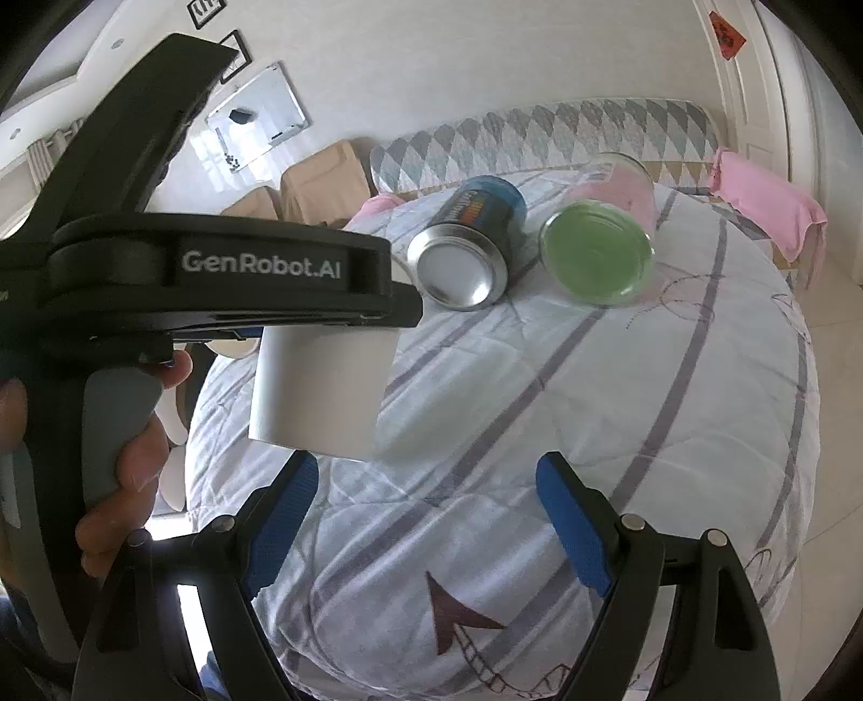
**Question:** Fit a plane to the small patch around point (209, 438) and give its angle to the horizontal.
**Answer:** 0°.

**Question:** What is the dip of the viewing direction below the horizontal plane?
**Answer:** 38°.

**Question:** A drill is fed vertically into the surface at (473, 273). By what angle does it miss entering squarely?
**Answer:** 89°.

